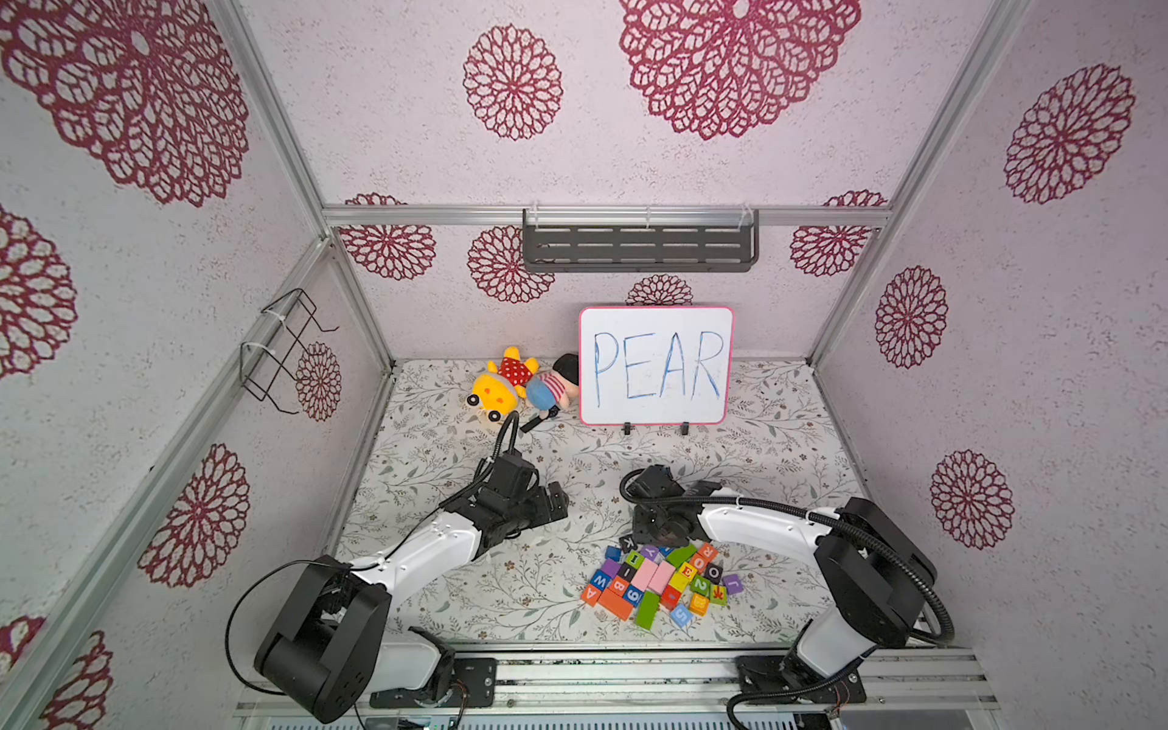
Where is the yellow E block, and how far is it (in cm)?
(681, 580), 84.6 cm
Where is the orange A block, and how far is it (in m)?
(590, 594), 0.836 m
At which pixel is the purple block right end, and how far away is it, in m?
(733, 583), 0.851 m
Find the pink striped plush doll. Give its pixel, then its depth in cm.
(558, 386), 108.8 cm
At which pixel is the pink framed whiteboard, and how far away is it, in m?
(638, 365), 1.034 m
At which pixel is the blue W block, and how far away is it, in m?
(600, 580), 0.856 m
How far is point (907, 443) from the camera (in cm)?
94.5
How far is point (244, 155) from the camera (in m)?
0.752
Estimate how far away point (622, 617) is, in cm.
82.0
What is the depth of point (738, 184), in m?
0.920
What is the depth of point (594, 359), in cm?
103.2
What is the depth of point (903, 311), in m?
0.958
